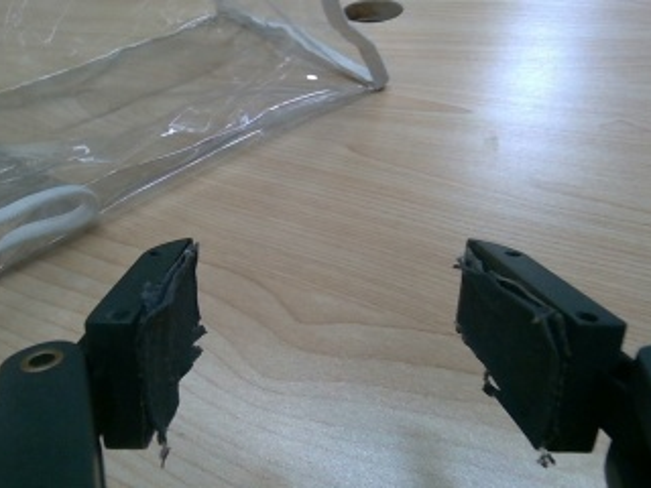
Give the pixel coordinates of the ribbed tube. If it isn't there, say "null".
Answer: null
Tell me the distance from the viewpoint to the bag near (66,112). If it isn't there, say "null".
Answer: 11.3 in
